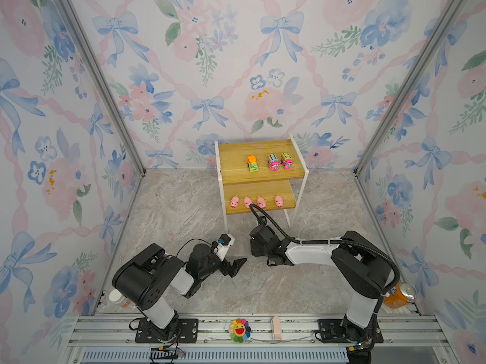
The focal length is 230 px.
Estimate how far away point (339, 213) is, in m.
1.052
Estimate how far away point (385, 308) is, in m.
0.803
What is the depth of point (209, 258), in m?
0.735
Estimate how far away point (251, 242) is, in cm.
87.6
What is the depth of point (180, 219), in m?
1.036
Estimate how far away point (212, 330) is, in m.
0.772
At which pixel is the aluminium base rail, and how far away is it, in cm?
(299, 344), 73.7 cm
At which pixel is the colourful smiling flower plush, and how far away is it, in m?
(240, 329), 0.756 m
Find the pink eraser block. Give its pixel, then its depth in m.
(277, 332), 0.727 m
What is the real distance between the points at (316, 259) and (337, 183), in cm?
69.1
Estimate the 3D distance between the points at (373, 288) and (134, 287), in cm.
49.2
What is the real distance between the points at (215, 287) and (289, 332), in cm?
29.5
